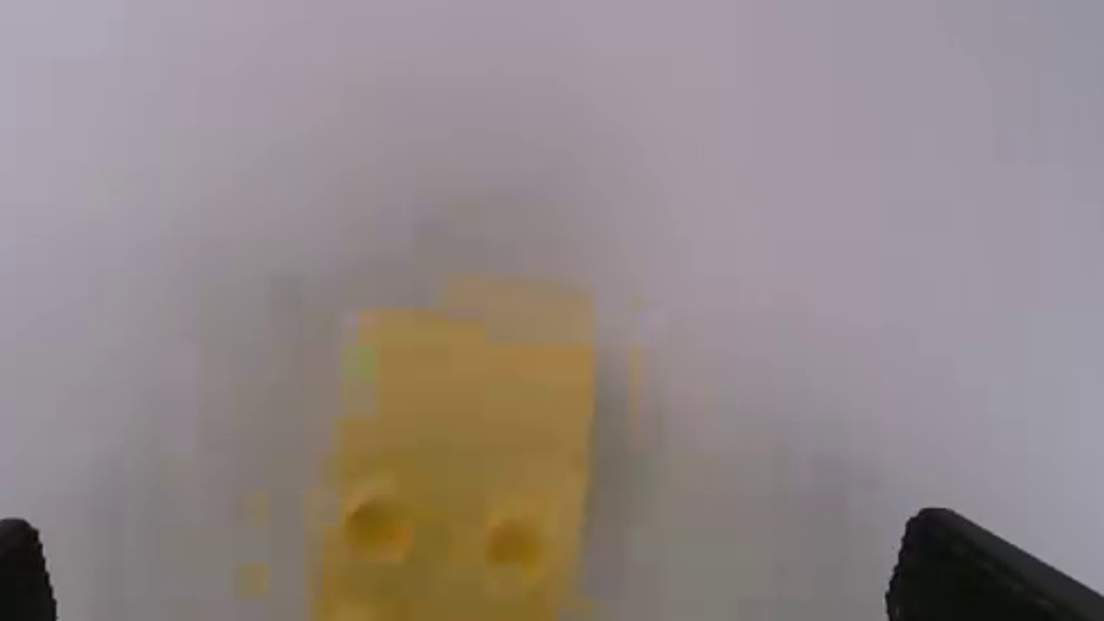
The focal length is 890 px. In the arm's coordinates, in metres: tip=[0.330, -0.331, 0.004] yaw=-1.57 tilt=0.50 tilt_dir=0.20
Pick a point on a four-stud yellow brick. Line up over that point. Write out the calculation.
Four-stud yellow brick: at (461, 534)
Where the gripper would land: (484, 529)
Gap right in the image ≈ -0.002 m
Gap up in the image ≈ -0.001 m
Image right, in the arm's axes = (cos(yaw), sin(yaw)) = (cos(-1.57), sin(-1.57)) = (0.001, -1.000)
Image up, in the arm's axes = (-sin(yaw), cos(yaw)) = (1.000, 0.001)
Move = gap right · image right + gap up · image up = -0.002 · (0.001, -1.000) + (-0.001) · (1.000, 0.001) = (-0.001, 0.002) m
Goal = tip + move = (0.330, -0.331) + (-0.001, 0.002) = (0.329, -0.329) m
Length of the move = √((-0.001)² + 0.002²) = 0.002 m
Lined up to begin with (within 0.02 m)? 0.002 < 0.02, so yes
